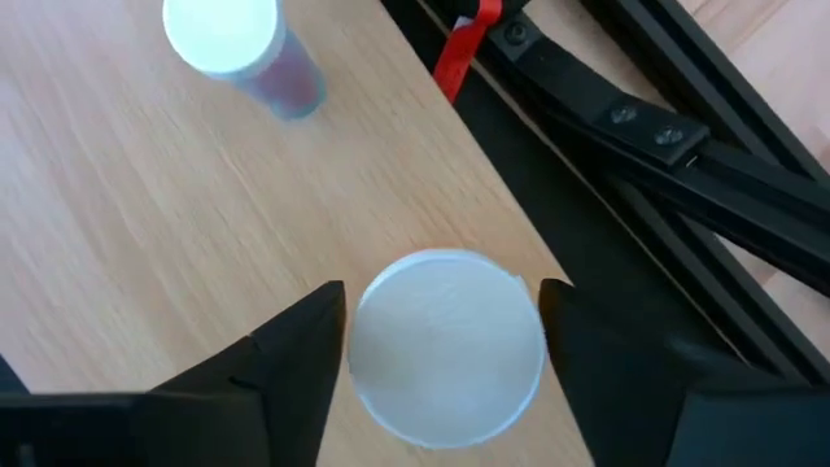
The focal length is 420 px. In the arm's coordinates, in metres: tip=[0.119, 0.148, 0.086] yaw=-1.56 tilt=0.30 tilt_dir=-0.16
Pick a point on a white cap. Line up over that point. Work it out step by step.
White cap: at (226, 33)
Going straight down, the gripper lands at: (454, 305)
Offset right in the picture ≈ -0.054 m
Offset up in the picture ≈ 0.065 m
Picture right, in the arm's axes = (cos(yaw), sin(yaw)) = (cos(-1.56), sin(-1.56)) = (0.011, -1.000)
Picture up, in the arm's axes = (-sin(yaw), cos(yaw)) = (1.000, 0.011)
Move = offset right × picture right + offset up × picture up = -0.054 × (0.011, -1.000) + 0.065 × (1.000, 0.011) = (0.064, 0.055) m
Target = tip + move = (0.119, 0.148) + (0.064, 0.055) = (0.183, 0.203) m
Length of the move = √(0.064² + 0.055²) = 0.084 m
Already lined up (within 0.02 m)? 0.084 ≥ 0.02, so no
